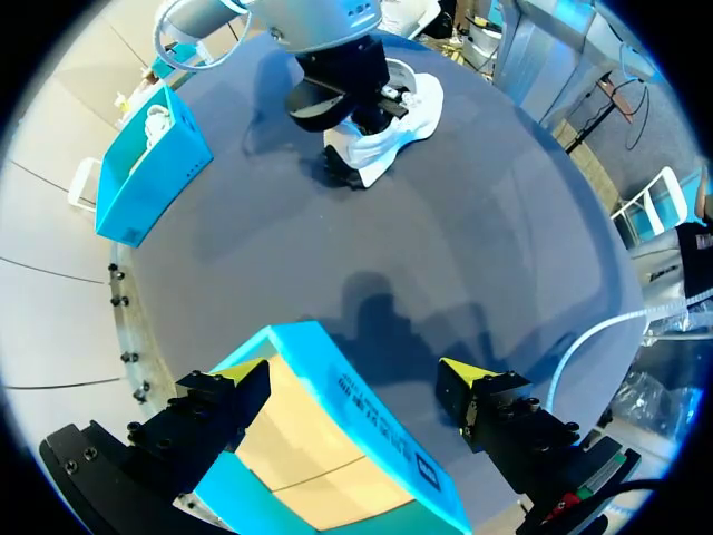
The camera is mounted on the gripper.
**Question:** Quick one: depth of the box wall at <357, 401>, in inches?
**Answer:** 9 in

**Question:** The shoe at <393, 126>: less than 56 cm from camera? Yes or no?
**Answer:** yes

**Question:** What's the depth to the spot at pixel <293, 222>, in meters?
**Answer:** 0.35 m

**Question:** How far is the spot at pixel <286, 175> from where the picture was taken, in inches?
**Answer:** 15 in

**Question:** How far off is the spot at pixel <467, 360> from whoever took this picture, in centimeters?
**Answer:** 29 cm

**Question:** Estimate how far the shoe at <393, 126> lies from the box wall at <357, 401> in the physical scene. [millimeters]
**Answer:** 354 mm

